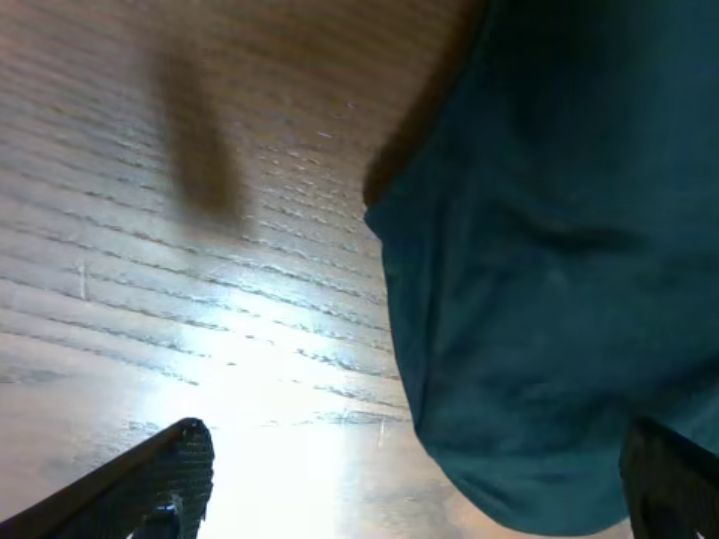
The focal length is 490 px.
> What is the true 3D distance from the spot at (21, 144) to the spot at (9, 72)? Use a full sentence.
The actual distance between the spot at (21, 144) and the spot at (9, 72) is close to 0.6 inches.
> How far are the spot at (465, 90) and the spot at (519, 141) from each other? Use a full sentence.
Between the spot at (465, 90) and the spot at (519, 141), the distance is 0.9 inches.
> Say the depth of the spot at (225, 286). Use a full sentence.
The camera sees the spot at (225, 286) at a depth of 5.7 inches.
